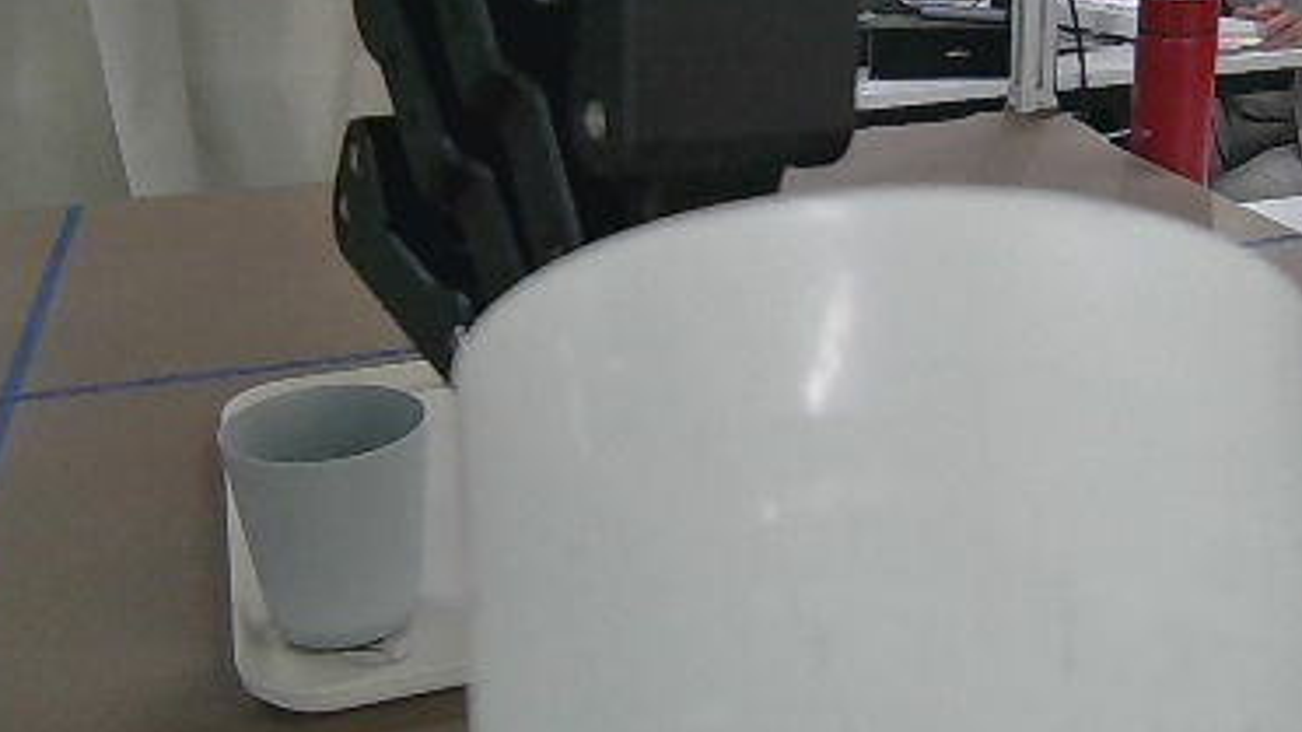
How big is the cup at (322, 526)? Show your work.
Physical span ≈ 10.2 cm
Endpoints: (322, 383), (322, 649)
Span in the image = 649 - 383 = 266 px
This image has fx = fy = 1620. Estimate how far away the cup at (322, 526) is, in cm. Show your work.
Depth = focal length * physical span / span in the image = 1620 * 10.2 / 266 = 62.1 cm
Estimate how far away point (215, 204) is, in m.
1.201
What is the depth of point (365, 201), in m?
0.264
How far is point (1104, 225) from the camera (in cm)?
12.9
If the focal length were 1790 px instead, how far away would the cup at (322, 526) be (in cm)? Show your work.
Depth = focal length * physical span / span in the image = 1790 * 10.2 / 266 = 68.6 cm
